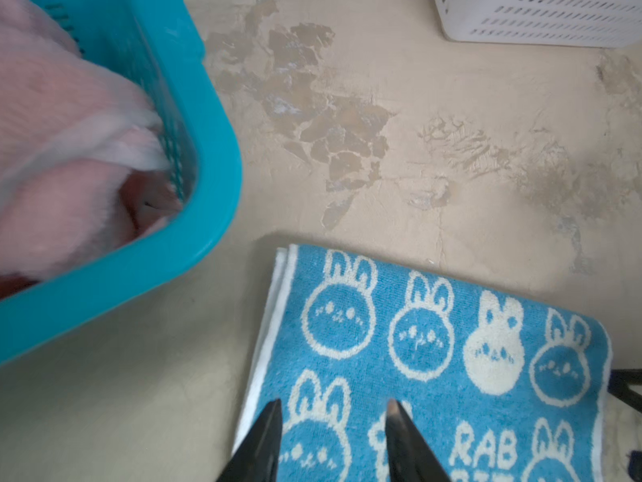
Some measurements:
### To move the teal basket near 139,37 off the picture by the shortest route, should it be slid left or right?
left

### If the image were rotated by two quarter turns, would the teal basket near 139,37 sit on the left or right?
right

